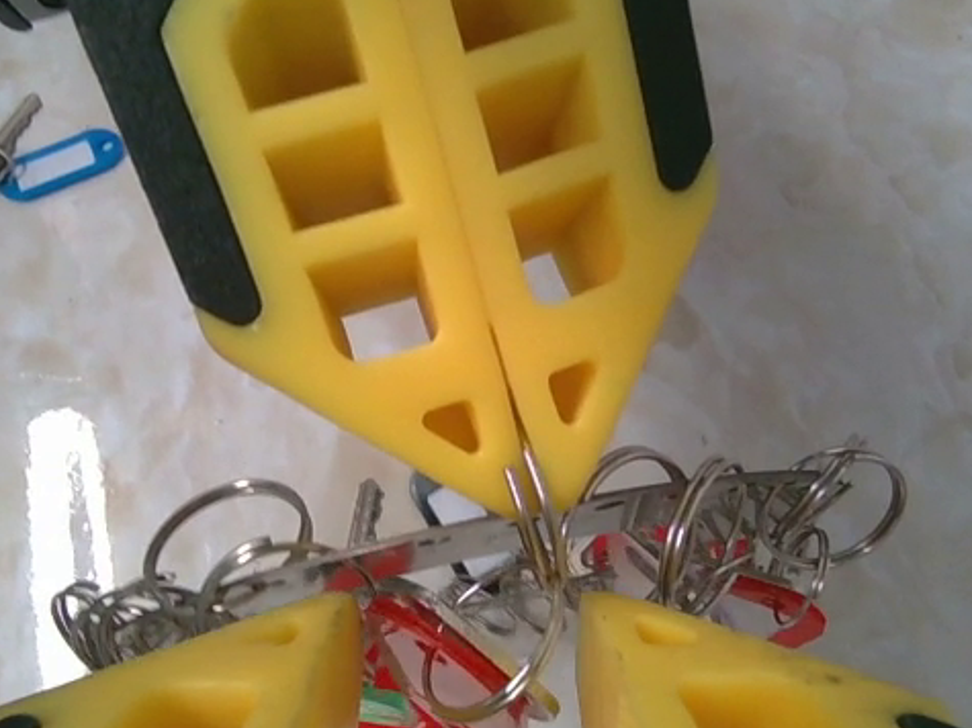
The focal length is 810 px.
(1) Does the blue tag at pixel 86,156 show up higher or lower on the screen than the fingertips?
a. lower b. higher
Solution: b
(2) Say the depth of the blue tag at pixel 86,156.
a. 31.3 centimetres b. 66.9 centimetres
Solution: a
